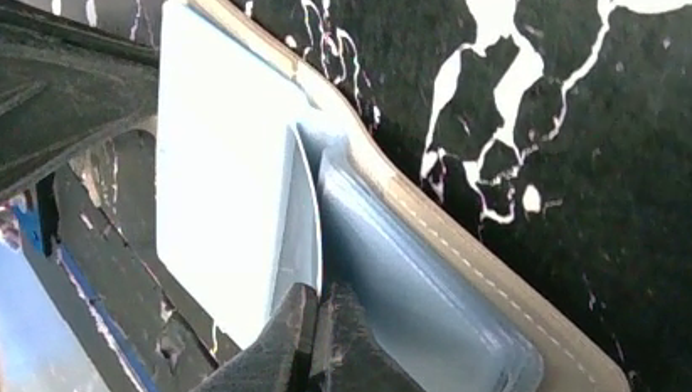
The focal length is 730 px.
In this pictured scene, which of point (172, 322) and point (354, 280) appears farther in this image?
point (172, 322)

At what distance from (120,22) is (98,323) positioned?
181mm

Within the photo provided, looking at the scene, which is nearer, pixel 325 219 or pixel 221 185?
pixel 325 219

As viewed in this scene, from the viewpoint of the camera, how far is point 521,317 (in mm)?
130

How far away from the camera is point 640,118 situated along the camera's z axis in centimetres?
10.8

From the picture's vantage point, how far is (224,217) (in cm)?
20.4

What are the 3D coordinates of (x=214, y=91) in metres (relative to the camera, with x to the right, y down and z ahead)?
(-0.033, -0.026, 0.186)

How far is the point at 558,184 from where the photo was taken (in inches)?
4.85

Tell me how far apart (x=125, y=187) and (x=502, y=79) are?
19.7 centimetres

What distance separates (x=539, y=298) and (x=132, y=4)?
0.164 metres

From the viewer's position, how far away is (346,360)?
0.317 feet

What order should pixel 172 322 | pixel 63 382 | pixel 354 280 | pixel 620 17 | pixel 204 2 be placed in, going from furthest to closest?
pixel 63 382
pixel 172 322
pixel 204 2
pixel 354 280
pixel 620 17

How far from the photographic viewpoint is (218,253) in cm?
21.4

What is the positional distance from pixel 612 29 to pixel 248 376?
7.2 cm

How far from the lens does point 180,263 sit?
9.07 inches

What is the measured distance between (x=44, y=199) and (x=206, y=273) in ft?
0.647

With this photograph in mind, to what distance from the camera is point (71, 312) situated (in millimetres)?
413

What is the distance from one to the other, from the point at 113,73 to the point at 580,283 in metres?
0.139

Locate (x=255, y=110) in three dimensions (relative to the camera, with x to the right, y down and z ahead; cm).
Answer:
(-2.2, -2.1, 17.8)

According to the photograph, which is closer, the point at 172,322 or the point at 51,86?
the point at 51,86

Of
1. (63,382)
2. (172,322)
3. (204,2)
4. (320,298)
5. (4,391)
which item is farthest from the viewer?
(4,391)

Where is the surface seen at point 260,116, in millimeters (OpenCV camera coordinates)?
(-21, -19, 178)

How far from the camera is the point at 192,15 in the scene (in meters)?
0.183
